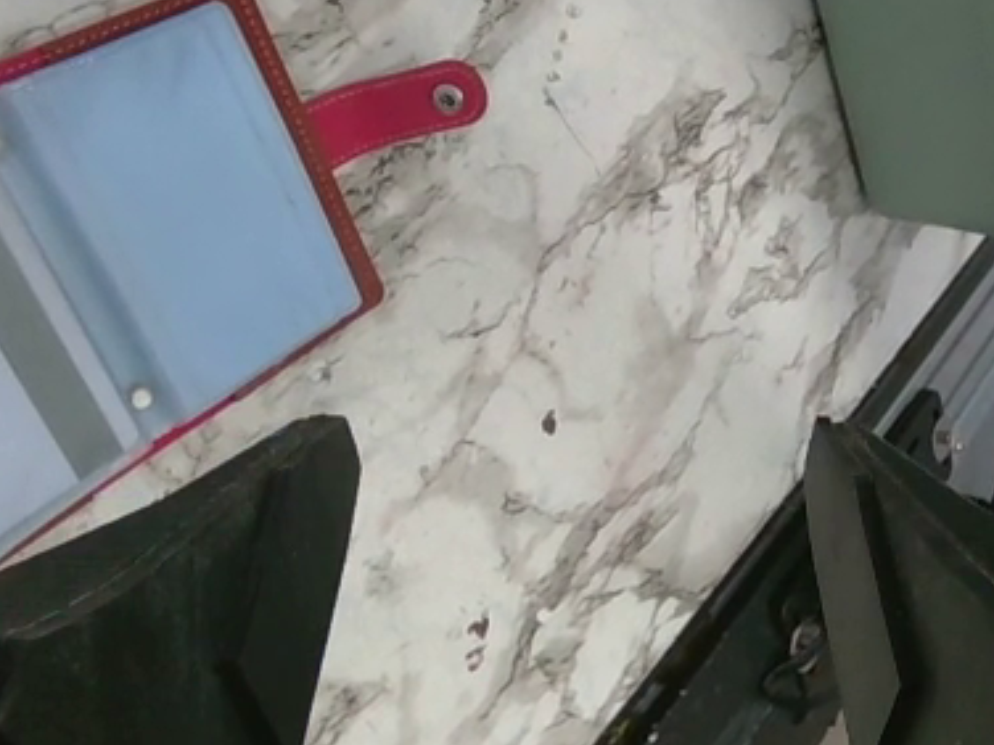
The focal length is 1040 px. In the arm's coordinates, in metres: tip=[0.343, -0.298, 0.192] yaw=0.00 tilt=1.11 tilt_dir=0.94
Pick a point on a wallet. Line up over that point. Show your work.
Wallet: pixel (54, 254)
Going straight down, the gripper lands at: (93, 361)
Offset right in the picture: about -0.009 m
Offset up in the picture: about 0.026 m
Picture right, in the arm's axes = (cos(yaw), sin(yaw)) = (cos(0.00), sin(0.00)) = (1.000, 0.000)
Picture up, in the arm's axes = (-sin(yaw), cos(yaw)) = (0.000, 1.000)
Move = offset right * picture right + offset up * picture up = -0.009 * (1.000, 0.000) + 0.026 * (0.000, 1.000) = (-0.009, 0.026) m
Goal = tip + move = (0.343, -0.298) + (-0.009, 0.026) = (0.334, -0.272) m
Length of the move = sqrt((-0.009)^2 + 0.026^2) = 0.028 m
Already lined up (within 0.02 m)? 0.028 >= 0.02, so no
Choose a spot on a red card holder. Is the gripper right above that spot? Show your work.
Red card holder: pixel (347, 122)
Going straight down, the gripper lands at: (93, 361)
Offset right in the picture: about 0.077 m
Offset up in the picture: about 0.065 m
Picture right, in the arm's axes = (cos(yaw), sin(yaw)) = (cos(0.00), sin(0.00)) = (1.000, 0.000)
Picture up, in the arm's axes = (-sin(yaw), cos(yaw)) = (0.000, 1.000)
Move = offset right * picture right + offset up * picture up = 0.077 * (1.000, 0.000) + 0.065 * (0.000, 1.000) = (0.077, 0.065) m
Goal = tip + move = (0.343, -0.298) + (0.077, 0.065) = (0.420, -0.233) m
Length of the move = sqrt(0.077^2 + 0.065^2) = 0.101 m
Lined up (within 0.02 m)? 0.101 >= 0.02, so no
